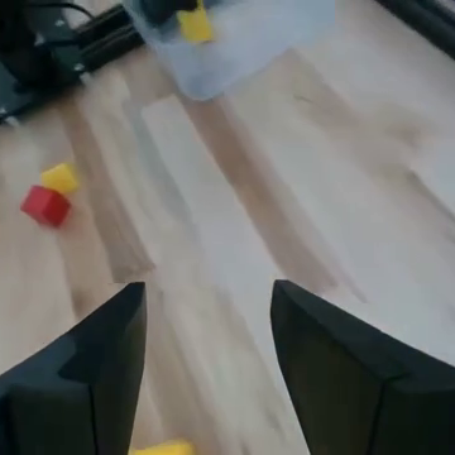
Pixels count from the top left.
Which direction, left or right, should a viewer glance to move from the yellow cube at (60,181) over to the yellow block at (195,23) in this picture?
right
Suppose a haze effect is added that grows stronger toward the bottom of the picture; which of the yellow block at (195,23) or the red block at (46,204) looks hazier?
the red block
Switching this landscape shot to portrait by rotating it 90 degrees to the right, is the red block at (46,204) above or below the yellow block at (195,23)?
above
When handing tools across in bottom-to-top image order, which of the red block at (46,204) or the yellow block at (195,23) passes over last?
the yellow block
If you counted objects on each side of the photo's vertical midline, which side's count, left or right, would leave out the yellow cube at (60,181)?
right
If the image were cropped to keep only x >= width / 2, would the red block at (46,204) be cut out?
yes
